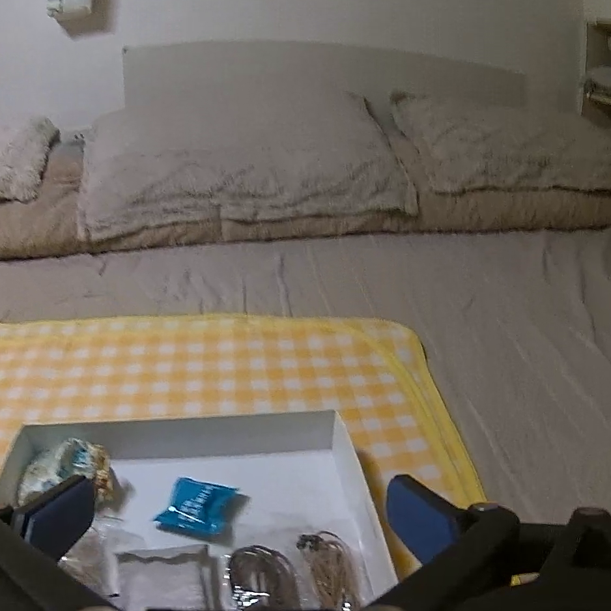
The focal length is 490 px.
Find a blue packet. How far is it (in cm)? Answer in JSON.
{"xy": [198, 507], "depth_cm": 39.6}
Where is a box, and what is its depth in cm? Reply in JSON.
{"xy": [348, 452], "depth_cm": 42.2}
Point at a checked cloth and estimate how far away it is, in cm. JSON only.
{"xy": [104, 364], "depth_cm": 61.3}
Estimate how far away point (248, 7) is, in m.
0.998
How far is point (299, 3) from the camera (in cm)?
99.5
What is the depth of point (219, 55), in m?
1.070
